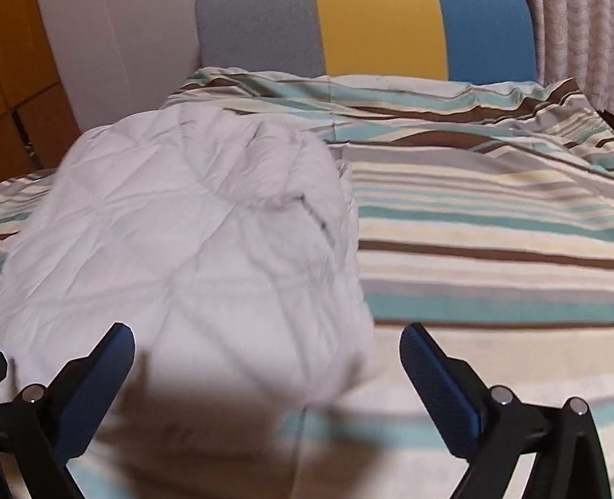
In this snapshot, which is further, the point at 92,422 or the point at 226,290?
the point at 226,290

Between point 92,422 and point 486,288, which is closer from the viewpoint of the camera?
point 92,422

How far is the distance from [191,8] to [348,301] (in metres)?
1.347

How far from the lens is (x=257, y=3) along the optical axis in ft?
2.447

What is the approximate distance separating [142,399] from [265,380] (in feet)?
0.198

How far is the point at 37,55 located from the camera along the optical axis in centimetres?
91.7

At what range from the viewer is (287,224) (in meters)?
0.176

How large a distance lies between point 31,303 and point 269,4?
38.39 inches

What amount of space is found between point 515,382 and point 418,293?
11.3 cm

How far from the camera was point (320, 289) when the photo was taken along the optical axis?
0.530 ft

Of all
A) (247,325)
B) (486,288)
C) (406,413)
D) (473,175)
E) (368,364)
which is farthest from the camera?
(473,175)

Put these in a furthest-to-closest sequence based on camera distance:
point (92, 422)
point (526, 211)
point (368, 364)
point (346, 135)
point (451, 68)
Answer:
point (451, 68) → point (346, 135) → point (526, 211) → point (368, 364) → point (92, 422)

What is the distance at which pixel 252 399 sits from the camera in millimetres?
143

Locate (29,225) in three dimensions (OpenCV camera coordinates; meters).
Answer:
(-0.231, -0.018, 0.195)

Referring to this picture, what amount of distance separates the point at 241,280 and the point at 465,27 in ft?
3.427

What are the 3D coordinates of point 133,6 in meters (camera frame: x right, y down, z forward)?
(-0.699, -1.036, 0.924)

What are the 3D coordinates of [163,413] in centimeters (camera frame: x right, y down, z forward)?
(-6.7, 8.1, 13.1)

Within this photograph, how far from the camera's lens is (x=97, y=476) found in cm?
14.2

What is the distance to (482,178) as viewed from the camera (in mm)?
370

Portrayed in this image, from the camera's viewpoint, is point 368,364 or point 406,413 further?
point 368,364

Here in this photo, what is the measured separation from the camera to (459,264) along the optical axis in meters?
0.278

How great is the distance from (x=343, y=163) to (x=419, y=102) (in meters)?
0.574

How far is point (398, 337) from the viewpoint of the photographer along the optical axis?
0.754 ft
